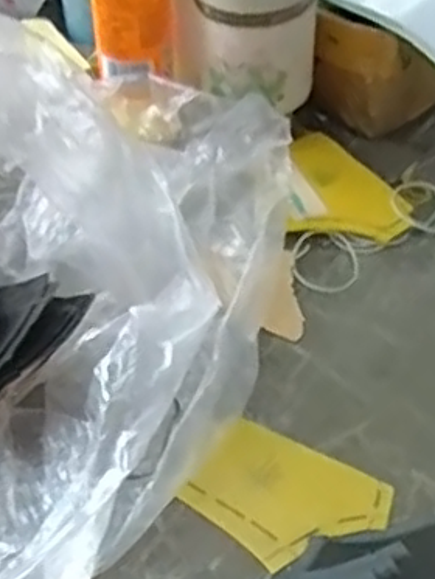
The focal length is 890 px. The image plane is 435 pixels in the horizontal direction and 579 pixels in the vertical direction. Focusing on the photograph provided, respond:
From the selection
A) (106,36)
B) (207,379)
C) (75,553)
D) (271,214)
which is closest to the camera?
(75,553)

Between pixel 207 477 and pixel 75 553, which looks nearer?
pixel 75 553

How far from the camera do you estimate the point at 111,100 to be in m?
0.59

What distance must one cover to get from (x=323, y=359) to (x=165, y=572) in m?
0.16

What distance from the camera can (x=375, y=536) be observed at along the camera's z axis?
0.45 metres

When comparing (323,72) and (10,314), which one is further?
(323,72)

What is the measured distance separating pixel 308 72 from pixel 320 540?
1.085ft

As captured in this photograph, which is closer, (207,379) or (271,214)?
(207,379)

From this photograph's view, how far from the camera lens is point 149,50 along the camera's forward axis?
60.6 centimetres

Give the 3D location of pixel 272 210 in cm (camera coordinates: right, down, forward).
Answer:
(3.1, -4.4, 51.1)

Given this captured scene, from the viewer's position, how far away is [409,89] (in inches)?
26.05

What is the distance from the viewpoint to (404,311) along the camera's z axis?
0.55 m

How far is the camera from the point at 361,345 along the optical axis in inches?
21.10

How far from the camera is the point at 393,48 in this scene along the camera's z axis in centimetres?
62.5

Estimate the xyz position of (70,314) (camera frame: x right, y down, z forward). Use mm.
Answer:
(-81, 14, 488)

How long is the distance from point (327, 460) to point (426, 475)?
0.05m

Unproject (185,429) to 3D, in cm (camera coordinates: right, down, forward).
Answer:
(-1.7, 7.3, 45.8)

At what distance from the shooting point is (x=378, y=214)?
0.61 m

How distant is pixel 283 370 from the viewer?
0.53 m

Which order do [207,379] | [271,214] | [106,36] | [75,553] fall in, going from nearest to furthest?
[75,553] < [207,379] < [271,214] < [106,36]

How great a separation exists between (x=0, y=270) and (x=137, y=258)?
4.29 inches

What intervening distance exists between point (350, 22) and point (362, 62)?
0.03 m

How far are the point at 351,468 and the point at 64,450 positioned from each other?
0.16 m
